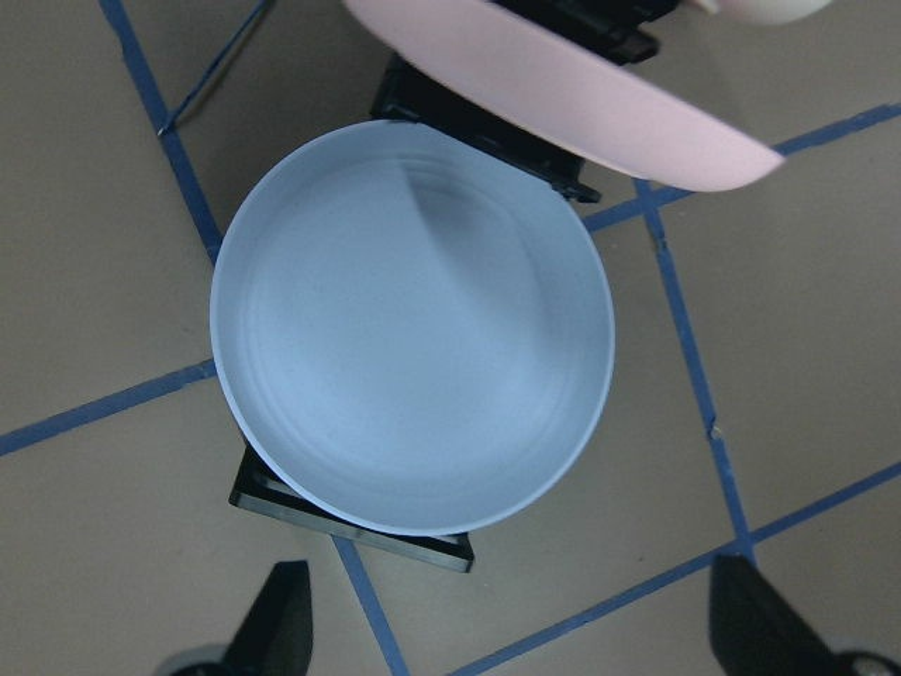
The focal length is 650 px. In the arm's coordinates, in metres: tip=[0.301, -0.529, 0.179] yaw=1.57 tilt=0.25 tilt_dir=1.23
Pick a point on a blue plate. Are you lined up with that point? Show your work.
Blue plate: pixel (407, 324)
Going straight down, the gripper lands at: (391, 382)
Error right in the image ≈ 0.009 m
Error up in the image ≈ 0.030 m
Image right, in the arm's axes = (cos(yaw), sin(yaw)) = (cos(1.57), sin(1.57)) = (0.001, 1.000)
Image up, in the arm's axes = (-sin(yaw), cos(yaw)) = (-1.000, 0.001)
Move = error right × image right + error up × image up = 0.009 × (0.001, 1.000) + 0.030 × (-1.000, 0.001) = (-0.030, 0.009) m
Target = tip + move = (0.301, -0.529) + (-0.030, 0.009) = (0.271, -0.520) m
Distance to move = √((-0.030)² + 0.009²) = 0.031 m
Lined up (within 0.02 m)? 0.031 ≥ 0.02, so no
